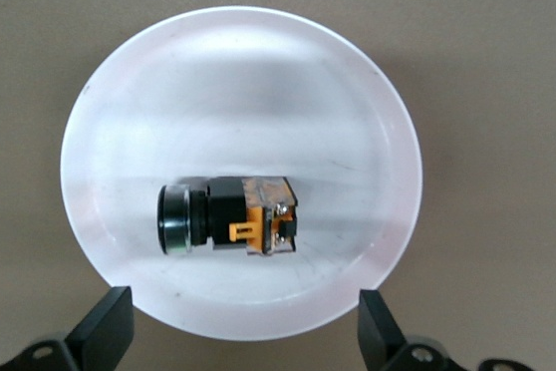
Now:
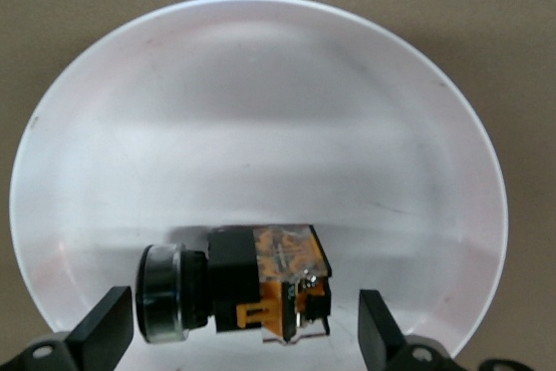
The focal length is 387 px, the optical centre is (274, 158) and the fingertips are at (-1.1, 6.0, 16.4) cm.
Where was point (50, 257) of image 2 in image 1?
[86, 198]
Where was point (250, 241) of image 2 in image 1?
[239, 184]
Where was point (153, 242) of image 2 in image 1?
[167, 184]
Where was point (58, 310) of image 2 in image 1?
[90, 241]
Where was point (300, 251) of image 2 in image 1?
[276, 191]
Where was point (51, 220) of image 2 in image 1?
[88, 169]
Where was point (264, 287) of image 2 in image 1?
[249, 212]
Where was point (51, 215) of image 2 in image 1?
[88, 166]
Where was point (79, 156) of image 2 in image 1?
[112, 120]
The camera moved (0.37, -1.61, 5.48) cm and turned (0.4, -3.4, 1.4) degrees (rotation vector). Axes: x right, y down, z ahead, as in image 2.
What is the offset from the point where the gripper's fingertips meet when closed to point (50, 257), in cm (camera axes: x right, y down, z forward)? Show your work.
In image 1: (86, 198)
Lens distortion: small
Corrected for the turn = (86, 198) rotated by (-0.4, 3.4, -1.4) degrees = (115, 204)
Disparity in x = 115 - 50 = 65 px
Pixels from centre = 115 - 274 = -159 px
Depth = (focal length * move right - pixels from centre * move ahead) / disparity = (387 * 0.37 - (-159) * 5.48) / 65 = (143.19 - (-871.32)) / 65 = 1014.51 / 65 = 15.6 cm
Right of the camera = (x - centre x) * depth / focal length = (50 - 274) * 15.6 / 387 = -9.0 cm
Down from the camera = (y - centre y) * depth / focal length = (257 - 158) * 15.6 / 387 = 4.0 cm
Offset = (right, down, depth) - fingertips = (-9.0, 4.0, 15.6) - (-1.1, 6.0, 16.4) = (-7.9, -2.0, -0.8) cm
Between the fingers? no
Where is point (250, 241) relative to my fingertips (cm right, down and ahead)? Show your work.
In image 1: (239, 184)
Lens distortion: small
Corrected for the turn = (239, 184) rotated by (-0.4, 3.4, -1.4) degrees = (263, 187)
Disparity in y = 187 - 241 = -54 px
Pixels from centre = 187 - 158 = 29 px
Depth = (focal length * move down - pixels from centre * move ahead) / disparity = (387 * (-1.61) - 29 * 5.48) / (-54) = (-623.07 - 158.92) / (-54) = -781.99 / (-54) = 14.5 cm
Right of the camera = (x - centre x) * depth / focal length = (250 - 274) * 14.5 / 387 = -0.9 cm
Down from the camera = (y - centre y) * depth / focal length = (241 - 158) * 14.5 / 387 = 3.1 cm
Offset = (right, down, depth) - fingertips = (-0.9, 3.1, 14.5) - (-1.1, 6.0, 16.4) = (0.2, -2.9, -1.9) cm
Between the fingers? no
